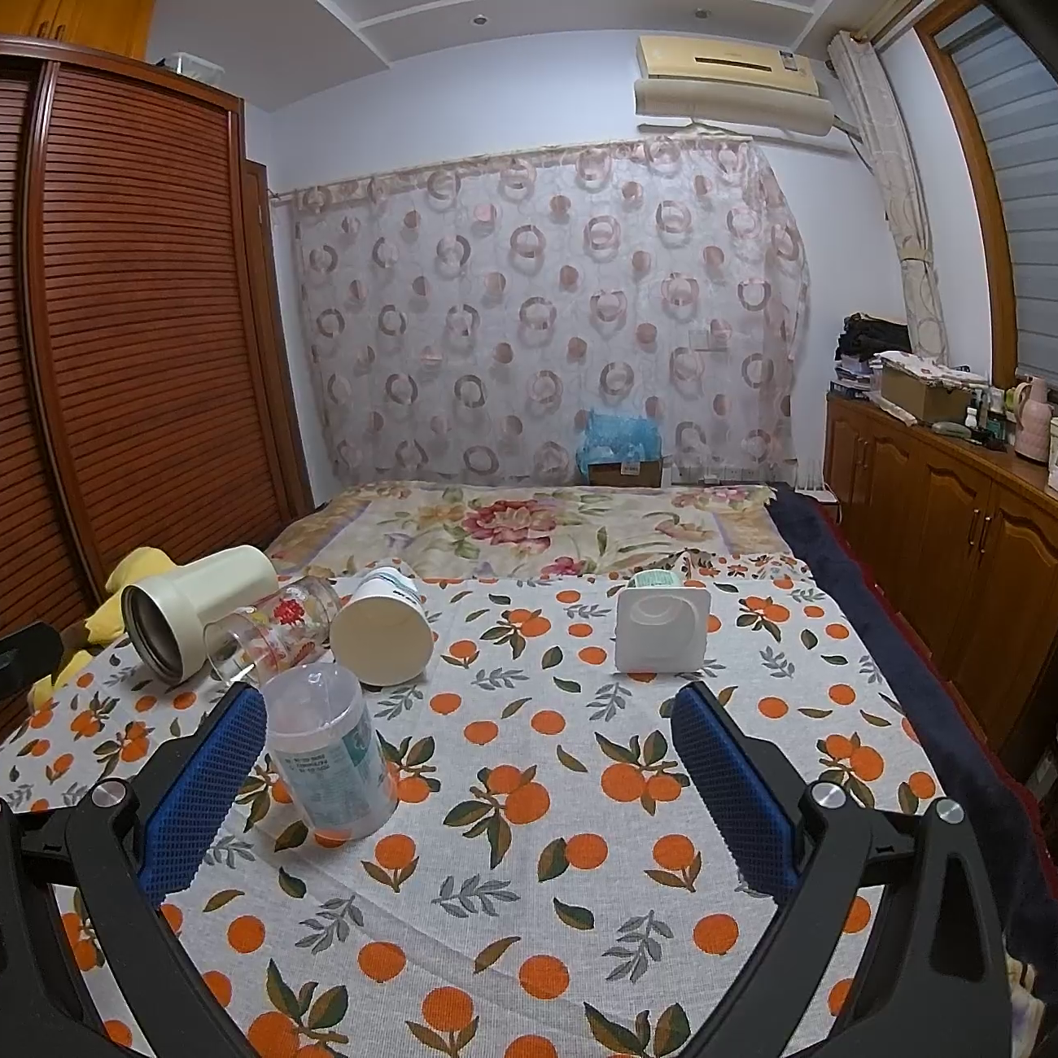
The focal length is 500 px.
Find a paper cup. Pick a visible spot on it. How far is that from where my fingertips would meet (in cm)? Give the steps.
Where the fingertips would meet: at (473, 686), depth ≈ 12.9 cm
Paper cup: at (382, 640), depth ≈ 33.5 cm
Forward = object depth - fingertip depth = 33.5 - 12.9 = 20.6 cm
Right of the fingertips ≈ -6.0 cm
Down from the fingertips ≈ 2.6 cm
Distance = √(forward² + right² + down²) = √(20.6² + (-6.0)² + 2.6²) = 21.6 cm
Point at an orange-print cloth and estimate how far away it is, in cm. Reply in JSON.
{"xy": [550, 894], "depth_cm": 18.6}
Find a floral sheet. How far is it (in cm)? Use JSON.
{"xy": [460, 531], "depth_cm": 132.2}
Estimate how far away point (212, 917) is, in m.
0.174
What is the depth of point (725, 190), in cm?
148.4
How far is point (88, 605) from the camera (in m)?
0.809
